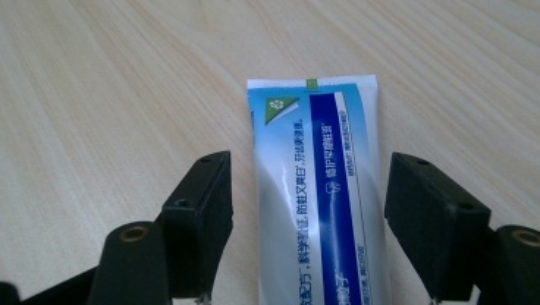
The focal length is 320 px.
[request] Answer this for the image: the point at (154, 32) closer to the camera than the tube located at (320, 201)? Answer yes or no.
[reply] No
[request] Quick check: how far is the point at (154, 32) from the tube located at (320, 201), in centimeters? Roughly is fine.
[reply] 13 cm
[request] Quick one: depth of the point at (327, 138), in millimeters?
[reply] 121 mm
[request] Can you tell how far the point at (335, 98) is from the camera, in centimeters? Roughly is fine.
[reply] 13 cm
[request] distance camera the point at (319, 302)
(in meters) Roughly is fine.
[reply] 0.10 m
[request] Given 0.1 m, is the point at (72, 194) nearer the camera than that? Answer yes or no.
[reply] No
